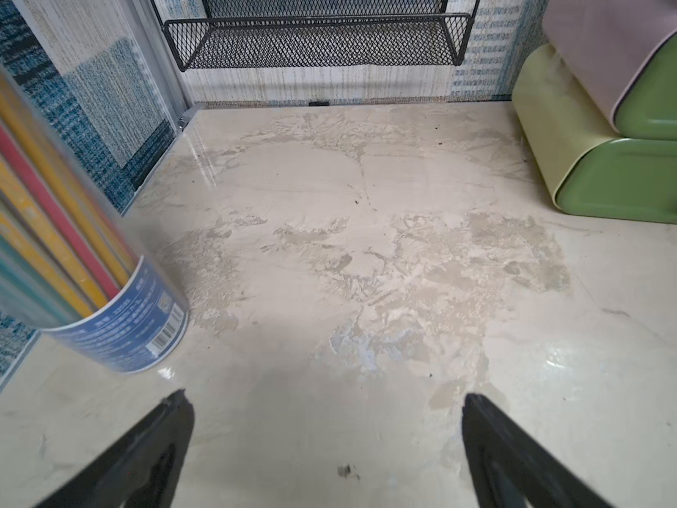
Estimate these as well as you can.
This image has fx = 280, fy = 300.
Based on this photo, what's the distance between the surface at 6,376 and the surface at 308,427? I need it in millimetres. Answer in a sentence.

The distance from the surface at 6,376 to the surface at 308,427 is 221 mm.

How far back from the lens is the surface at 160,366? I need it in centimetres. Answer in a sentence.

Relative to the camera, the surface at 160,366 sits at a depth of 19.8 cm.

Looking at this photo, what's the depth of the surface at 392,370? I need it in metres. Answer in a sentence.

Along the camera's viewing axis, the surface at 392,370 is 0.194 m out.

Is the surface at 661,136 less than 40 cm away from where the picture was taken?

Yes

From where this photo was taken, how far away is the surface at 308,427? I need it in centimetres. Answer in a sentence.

The surface at 308,427 has a depth from the camera of 17.5 cm.

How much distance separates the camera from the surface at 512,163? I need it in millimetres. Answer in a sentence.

The surface at 512,163 has a depth from the camera of 325 mm.

